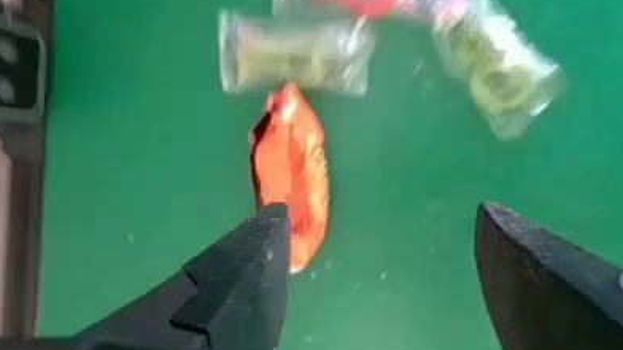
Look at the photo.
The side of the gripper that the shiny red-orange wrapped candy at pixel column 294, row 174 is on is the left.
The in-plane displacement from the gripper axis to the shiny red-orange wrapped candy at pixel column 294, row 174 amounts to 1.3in to the left and 1.5in down.
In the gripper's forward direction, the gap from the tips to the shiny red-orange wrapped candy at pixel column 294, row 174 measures 4.7in.
